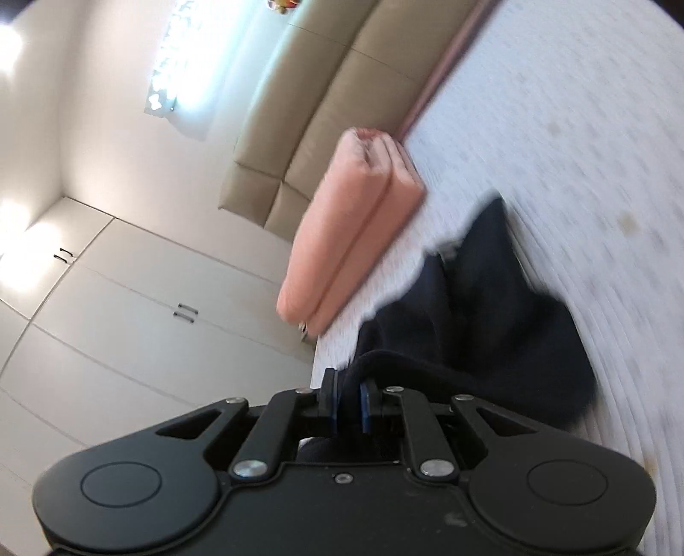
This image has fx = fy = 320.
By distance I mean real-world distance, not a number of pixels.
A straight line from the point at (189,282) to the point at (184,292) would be 88 millimeters long.
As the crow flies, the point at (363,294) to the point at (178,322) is 1167 millimeters.
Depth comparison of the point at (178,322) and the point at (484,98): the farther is the point at (178,322).
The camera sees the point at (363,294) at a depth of 911 millimeters.
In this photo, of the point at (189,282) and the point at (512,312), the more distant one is the point at (189,282).
